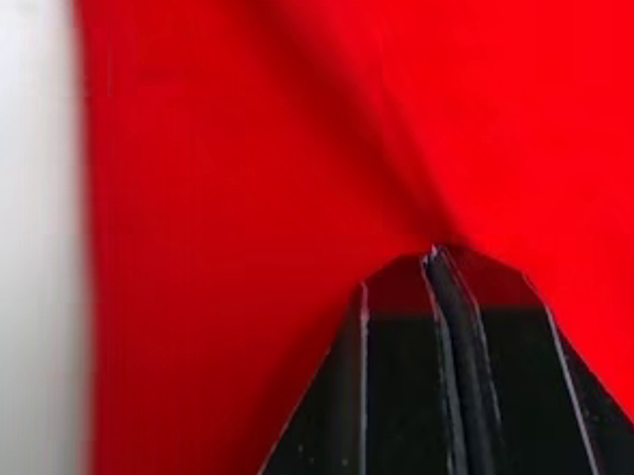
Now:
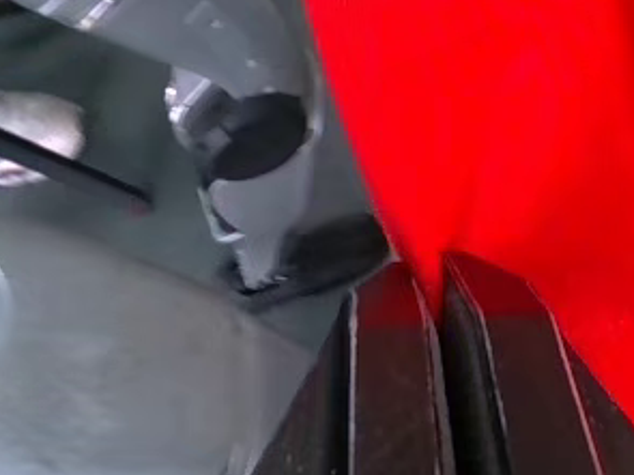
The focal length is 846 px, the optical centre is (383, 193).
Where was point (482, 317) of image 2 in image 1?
on the gripper
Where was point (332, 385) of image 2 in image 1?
on the gripper
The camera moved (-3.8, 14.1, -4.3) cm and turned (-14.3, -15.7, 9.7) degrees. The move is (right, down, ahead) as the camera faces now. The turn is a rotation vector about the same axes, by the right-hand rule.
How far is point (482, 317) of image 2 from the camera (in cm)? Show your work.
In image 1: it moves with the camera, so can't triangulate
Depth by eye ≈ 7.9 cm
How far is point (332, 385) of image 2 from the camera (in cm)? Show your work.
In image 1: it moves with the camera, so can't triangulate
Depth by eye ≈ 7.2 cm
